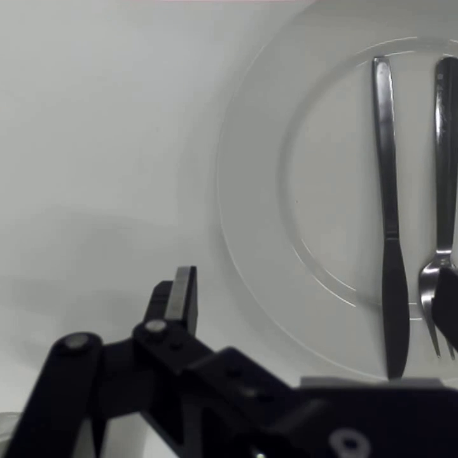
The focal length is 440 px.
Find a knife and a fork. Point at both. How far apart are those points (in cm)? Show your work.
Knife: pixel (394, 275), depth ≈ 27.6 cm
Fork: pixel (450, 65), depth ≈ 27.6 cm
Gap across the image ≈ 13.8 cm
Depth gap = 27.6 − 27.6 = 0.0 cm
Total distance = √(gap across the image² + depth gap²) = √(13.8² + 0.0²) = 13.8 cm
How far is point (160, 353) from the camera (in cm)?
10.3
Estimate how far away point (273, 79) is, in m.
0.273
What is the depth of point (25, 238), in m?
0.305
